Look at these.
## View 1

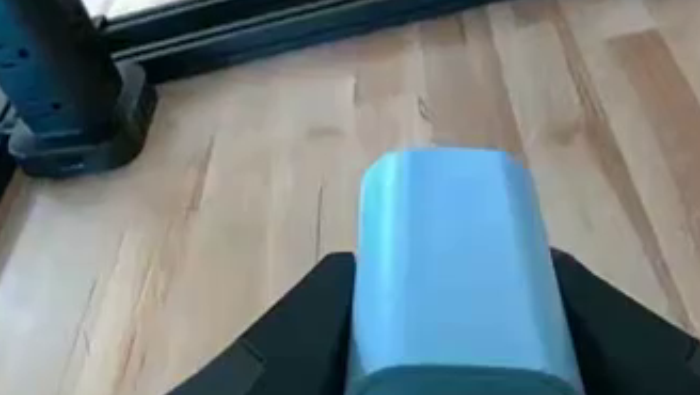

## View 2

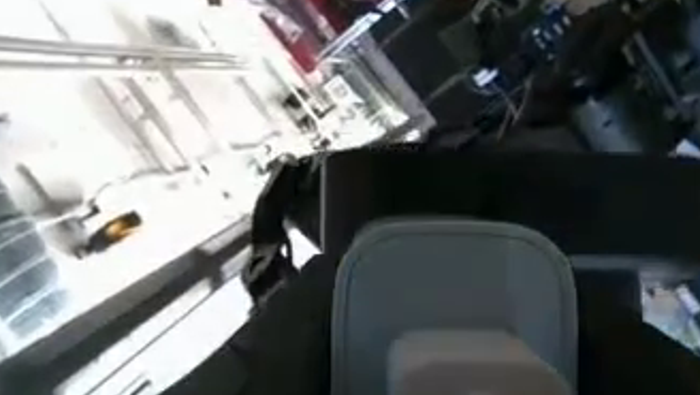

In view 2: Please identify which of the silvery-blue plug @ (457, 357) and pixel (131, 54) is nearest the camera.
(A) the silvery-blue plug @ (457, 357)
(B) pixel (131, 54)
A
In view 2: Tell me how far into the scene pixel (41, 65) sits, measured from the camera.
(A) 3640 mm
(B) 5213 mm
A
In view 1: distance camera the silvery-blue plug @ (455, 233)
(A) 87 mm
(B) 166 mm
A
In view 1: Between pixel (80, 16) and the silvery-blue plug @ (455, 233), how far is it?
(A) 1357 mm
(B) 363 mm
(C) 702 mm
B
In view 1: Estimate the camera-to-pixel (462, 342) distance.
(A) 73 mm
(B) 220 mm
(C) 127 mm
A
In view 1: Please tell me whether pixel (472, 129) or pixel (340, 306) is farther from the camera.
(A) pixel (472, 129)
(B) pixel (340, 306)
A
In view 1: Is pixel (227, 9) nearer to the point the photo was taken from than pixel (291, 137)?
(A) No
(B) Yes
A
